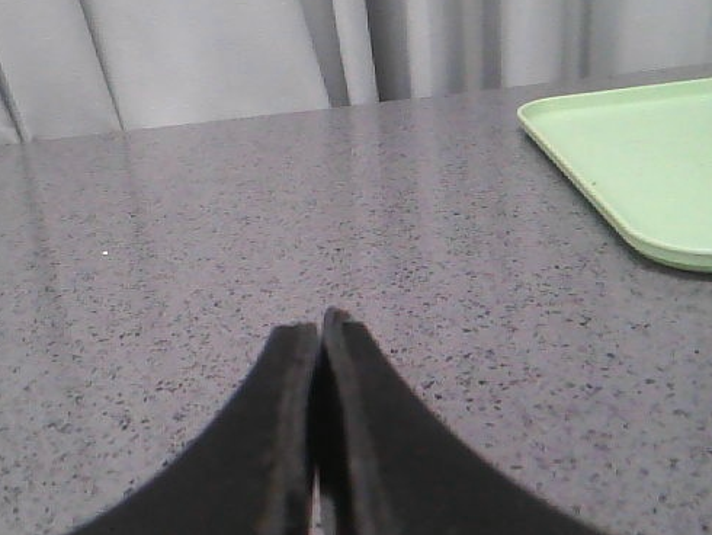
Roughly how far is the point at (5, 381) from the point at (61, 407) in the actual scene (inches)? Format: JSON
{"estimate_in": 1.5}
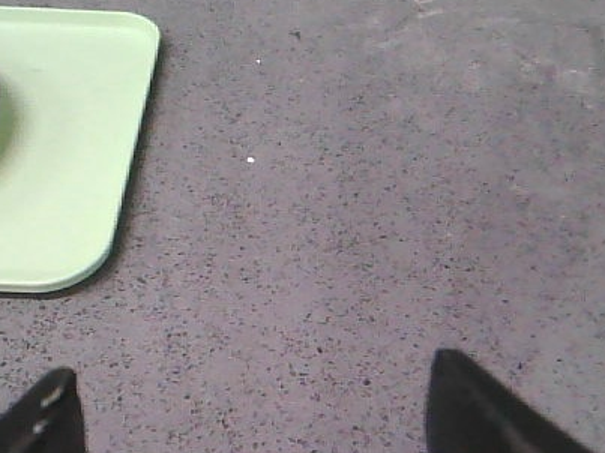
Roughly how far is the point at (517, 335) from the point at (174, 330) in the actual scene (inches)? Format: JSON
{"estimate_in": 6.6}
